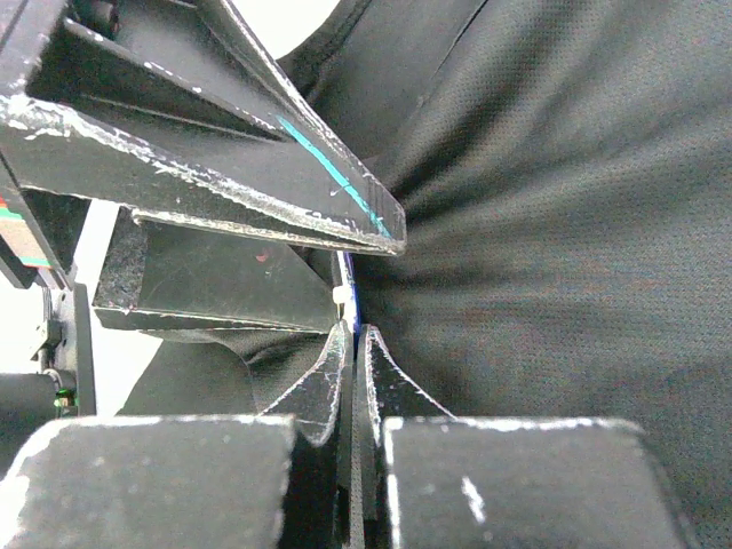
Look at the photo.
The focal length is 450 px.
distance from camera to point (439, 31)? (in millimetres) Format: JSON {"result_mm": 185}
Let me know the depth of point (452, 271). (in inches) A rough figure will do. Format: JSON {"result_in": 6}
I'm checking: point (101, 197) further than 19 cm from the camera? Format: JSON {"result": false}
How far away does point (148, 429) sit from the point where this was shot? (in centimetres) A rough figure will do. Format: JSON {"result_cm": 3}
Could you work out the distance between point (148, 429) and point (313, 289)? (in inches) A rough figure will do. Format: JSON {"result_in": 5}
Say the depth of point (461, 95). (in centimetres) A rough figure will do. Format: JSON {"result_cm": 16}
